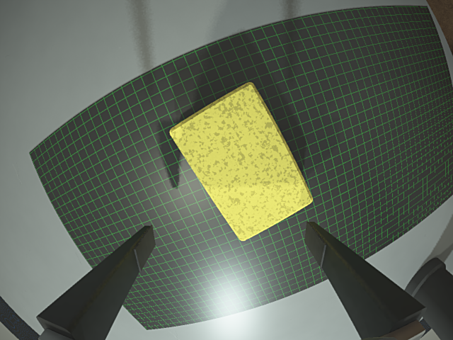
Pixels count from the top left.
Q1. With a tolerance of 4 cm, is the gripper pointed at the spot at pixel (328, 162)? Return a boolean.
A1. False

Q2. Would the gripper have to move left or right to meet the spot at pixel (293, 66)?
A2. Right.

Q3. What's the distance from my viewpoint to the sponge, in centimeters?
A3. 13.2 cm.

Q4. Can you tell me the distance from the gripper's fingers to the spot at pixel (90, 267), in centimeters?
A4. 17.4 cm.

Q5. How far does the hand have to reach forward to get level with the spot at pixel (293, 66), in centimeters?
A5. 5.1 cm.

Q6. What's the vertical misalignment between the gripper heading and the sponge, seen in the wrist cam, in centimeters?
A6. Up 3.6 cm.

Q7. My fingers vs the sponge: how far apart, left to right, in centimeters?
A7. Right 0.8 cm.

